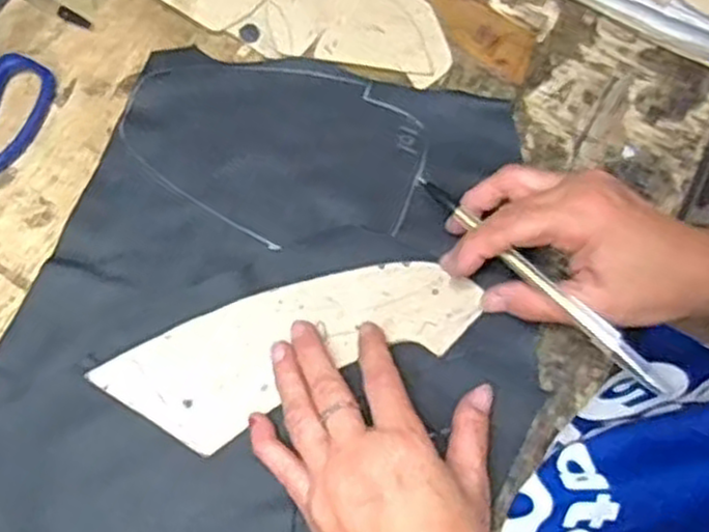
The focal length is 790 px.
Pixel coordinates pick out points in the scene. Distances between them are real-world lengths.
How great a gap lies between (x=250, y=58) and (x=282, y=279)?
0.140 m

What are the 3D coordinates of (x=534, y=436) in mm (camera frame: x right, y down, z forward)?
(90, 85, 404)

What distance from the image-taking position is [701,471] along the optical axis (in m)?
0.293

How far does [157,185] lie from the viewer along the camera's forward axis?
1.402 ft

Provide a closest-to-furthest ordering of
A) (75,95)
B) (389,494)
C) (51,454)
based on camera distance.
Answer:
(389,494)
(51,454)
(75,95)

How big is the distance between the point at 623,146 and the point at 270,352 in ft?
0.771

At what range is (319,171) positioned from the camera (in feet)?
1.450

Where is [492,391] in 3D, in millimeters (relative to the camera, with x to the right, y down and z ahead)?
(68, 62, 400)

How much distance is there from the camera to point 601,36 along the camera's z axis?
48.5cm

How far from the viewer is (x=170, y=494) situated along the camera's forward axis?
375mm

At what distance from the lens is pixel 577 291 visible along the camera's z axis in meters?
0.389

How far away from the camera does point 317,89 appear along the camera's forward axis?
457mm

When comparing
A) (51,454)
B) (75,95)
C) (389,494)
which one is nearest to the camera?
(389,494)

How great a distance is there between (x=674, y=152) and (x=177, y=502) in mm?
334

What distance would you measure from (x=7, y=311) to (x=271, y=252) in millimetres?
142

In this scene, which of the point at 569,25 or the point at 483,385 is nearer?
the point at 483,385

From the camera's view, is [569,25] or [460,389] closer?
[460,389]

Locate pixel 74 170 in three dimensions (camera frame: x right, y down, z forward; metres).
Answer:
(-0.157, -0.054, 0.429)

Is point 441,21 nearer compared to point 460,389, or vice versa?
point 460,389

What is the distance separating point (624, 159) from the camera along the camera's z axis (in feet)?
1.505

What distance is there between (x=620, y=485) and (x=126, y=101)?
322 millimetres

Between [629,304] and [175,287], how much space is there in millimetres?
223

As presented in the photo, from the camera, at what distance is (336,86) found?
1.502ft
